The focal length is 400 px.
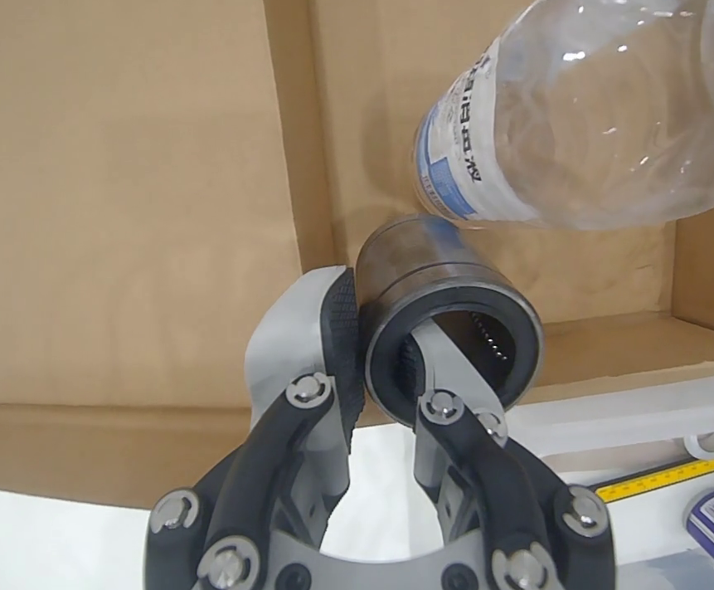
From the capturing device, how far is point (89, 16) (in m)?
0.15

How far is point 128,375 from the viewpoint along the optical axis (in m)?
0.18

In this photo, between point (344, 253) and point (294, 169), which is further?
point (344, 253)

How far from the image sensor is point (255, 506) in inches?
2.82

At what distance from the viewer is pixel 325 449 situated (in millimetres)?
93

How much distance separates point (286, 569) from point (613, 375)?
0.17 meters

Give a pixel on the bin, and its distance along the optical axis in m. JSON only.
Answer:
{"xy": [682, 420], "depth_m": 0.141}

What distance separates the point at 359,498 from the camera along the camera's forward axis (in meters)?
0.25

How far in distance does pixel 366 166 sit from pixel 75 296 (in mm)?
153

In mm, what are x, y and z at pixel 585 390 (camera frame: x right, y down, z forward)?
(97, 40, 163)

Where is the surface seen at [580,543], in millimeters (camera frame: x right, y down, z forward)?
(39, 43, 65)

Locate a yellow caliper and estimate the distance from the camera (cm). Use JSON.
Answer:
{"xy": [661, 483], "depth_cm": 24.7}

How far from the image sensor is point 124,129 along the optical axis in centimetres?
16.1

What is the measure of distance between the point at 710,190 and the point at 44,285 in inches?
9.80

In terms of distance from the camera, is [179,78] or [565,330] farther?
[565,330]

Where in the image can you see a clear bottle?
(585, 119)

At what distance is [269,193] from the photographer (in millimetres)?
151

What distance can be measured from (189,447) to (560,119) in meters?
0.17

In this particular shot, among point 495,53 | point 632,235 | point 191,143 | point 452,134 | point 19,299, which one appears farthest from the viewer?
point 632,235

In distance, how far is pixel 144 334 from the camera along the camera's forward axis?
0.18 metres
